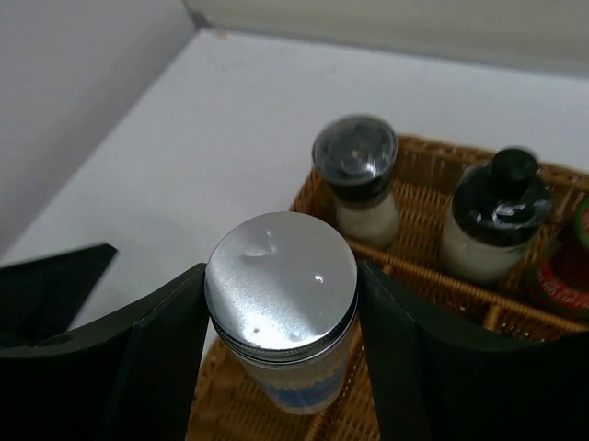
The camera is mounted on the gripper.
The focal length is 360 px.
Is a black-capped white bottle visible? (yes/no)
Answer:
Yes
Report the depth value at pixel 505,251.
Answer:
Approx. 0.253 m
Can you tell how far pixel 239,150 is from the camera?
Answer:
Approx. 0.502 m
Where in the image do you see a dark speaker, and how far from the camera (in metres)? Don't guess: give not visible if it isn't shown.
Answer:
not visible
